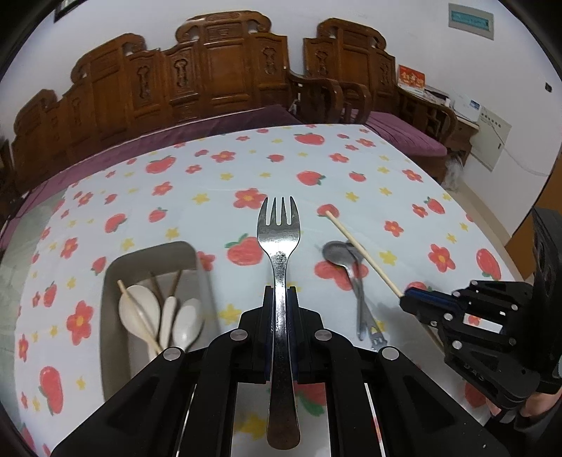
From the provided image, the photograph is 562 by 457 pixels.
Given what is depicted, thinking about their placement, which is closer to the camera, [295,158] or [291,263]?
[291,263]

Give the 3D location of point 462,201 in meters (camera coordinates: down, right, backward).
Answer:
(-0.282, 1.377, -1.193)

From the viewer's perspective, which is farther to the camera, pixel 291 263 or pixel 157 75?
pixel 157 75

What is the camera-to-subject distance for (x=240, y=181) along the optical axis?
382 mm

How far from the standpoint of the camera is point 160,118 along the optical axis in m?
0.90

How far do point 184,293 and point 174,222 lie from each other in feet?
0.43

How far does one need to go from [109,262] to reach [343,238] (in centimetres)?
36.0

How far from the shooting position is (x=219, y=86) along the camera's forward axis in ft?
2.98

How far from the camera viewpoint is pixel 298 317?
9.1 cm

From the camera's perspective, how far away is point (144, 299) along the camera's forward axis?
199 millimetres

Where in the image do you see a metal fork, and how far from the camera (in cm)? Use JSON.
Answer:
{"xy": [279, 239], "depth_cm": 14.9}

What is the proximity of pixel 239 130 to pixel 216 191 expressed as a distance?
0.59m

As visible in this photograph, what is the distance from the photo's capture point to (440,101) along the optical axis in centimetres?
105.9

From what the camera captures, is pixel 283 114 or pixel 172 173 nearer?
pixel 172 173

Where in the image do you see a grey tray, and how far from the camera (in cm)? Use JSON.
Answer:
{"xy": [116, 274], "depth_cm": 20.0}

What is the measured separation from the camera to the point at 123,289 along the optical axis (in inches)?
7.66

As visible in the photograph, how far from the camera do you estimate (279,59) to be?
0.89 m

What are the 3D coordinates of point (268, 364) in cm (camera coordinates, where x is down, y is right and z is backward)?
(4.6, -0.5, -7.0)

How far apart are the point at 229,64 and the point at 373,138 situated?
885 mm
